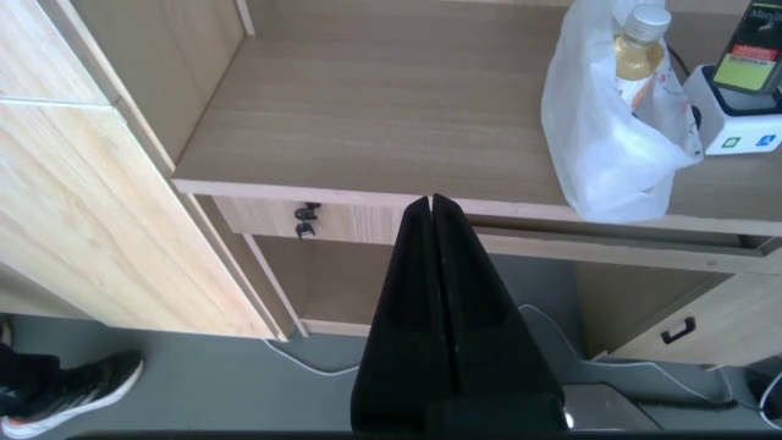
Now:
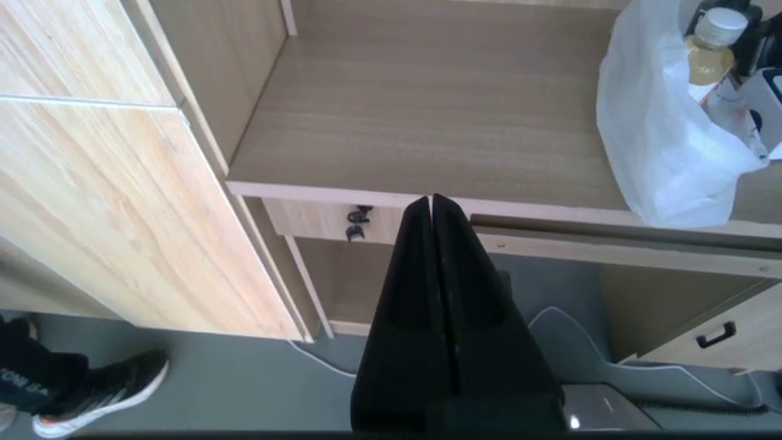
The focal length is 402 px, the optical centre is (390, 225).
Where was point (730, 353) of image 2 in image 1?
[698, 349]
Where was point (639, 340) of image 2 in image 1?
[609, 337]
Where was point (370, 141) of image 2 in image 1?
[318, 138]
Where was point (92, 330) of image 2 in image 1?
[67, 331]
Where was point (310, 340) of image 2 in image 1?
[284, 339]
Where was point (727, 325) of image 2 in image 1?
[688, 321]
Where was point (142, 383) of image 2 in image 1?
[115, 383]
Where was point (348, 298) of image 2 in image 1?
[319, 297]
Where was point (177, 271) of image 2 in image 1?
[140, 271]
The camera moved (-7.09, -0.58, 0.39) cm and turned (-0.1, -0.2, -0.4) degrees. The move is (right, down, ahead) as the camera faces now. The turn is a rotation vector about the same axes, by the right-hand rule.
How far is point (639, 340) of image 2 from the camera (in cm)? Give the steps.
Match in image 1: (609, 337)
Lens distortion: small
Without the rotation = (609, 337) rotated by (0.1, 0.2, 0.4) degrees = (610, 338)
Shift in x = 610 − 639 = -29 px
Pixels from centre = 610 − 390 = 220 px
Depth = (focal length × move right − pixels from centre × move ahead) ÷ shift = (402 × (-7.09) − 220 × 0.39) ÷ (-29) = (-2850.18 − 85.8) ÷ (-29) = -2935.98 ÷ (-29) = 101.2 cm
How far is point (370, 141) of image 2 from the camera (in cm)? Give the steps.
Match in image 1: (318, 138)
Lens distortion: small
Without the rotation = (318, 138) rotated by (0.1, 0.2, 0.4) degrees = (320, 137)
Shift in x = 320 − 370 = -50 px
Pixels from centre = 320 − 390 = -70 px
Depth = (focal length × move right − pixels from centre × move ahead) ÷ shift = (402 × (-7.09) − (-70) × 0.39) ÷ (-50) = (-2850.18 − (-27.3)) ÷ (-50) = -2822.88 ÷ (-50) = 56.5 cm
